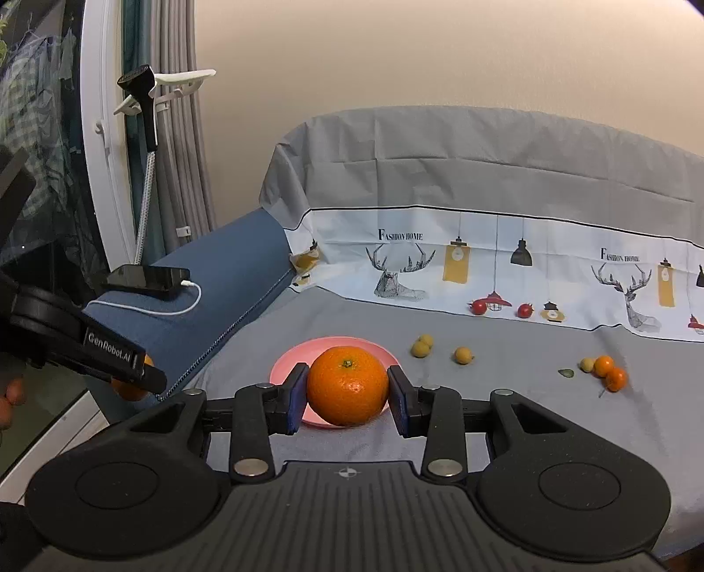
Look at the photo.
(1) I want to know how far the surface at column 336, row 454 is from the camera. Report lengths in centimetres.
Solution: 38.1 cm
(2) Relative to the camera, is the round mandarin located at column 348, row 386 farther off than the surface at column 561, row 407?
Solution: no
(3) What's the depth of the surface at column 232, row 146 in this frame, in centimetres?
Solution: 107.6 cm
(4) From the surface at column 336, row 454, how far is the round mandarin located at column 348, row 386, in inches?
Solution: 12.2 in
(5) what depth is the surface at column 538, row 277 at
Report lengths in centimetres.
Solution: 71.1 cm
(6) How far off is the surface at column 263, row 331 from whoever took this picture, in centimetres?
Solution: 61.0 cm
